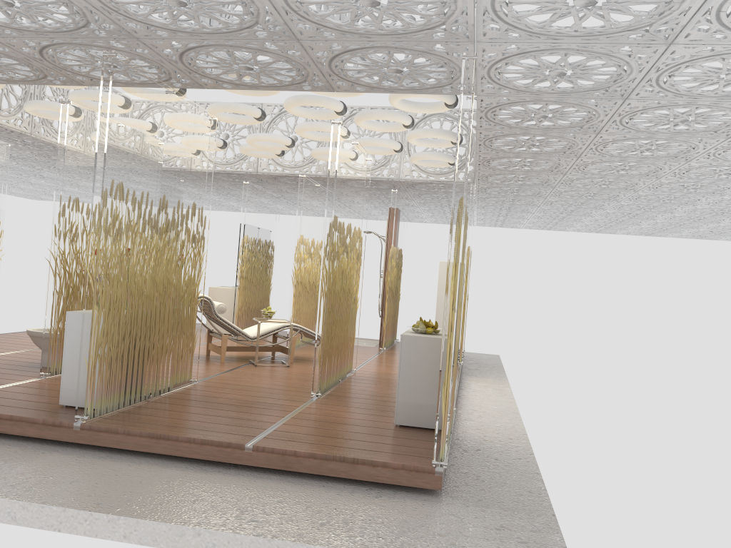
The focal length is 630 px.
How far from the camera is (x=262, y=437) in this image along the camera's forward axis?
14.5ft

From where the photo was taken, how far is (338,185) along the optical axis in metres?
6.02

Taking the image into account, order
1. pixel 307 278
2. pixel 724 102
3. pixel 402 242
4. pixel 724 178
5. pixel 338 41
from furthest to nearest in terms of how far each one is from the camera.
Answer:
pixel 402 242, pixel 307 278, pixel 724 178, pixel 724 102, pixel 338 41

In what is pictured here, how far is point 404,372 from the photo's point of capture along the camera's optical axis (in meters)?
4.99

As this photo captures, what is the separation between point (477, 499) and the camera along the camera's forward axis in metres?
3.93

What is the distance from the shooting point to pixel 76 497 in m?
3.47

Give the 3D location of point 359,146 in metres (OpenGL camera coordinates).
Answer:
(-0.07, 1.38, -6.87)

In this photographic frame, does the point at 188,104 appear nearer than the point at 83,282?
Yes

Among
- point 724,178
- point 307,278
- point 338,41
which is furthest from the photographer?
point 307,278

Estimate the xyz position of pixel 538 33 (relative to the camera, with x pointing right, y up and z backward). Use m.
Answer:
(1.11, 1.54, -4.05)

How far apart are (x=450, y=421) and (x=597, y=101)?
3.06 m

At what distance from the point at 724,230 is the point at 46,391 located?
13.8 m

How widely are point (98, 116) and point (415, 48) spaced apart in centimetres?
227

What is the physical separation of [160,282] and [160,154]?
1.06 m

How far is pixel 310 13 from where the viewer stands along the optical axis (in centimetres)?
399

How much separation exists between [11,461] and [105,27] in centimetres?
302

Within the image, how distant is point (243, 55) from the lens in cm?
580

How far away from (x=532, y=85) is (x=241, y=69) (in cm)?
237

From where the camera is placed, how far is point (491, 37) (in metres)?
4.16

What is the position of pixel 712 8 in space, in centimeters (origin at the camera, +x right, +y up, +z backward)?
(193, 148, -353)

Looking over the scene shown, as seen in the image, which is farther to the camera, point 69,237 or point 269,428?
point 69,237

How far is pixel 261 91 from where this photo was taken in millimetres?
6674

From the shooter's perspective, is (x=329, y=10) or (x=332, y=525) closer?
(x=332, y=525)
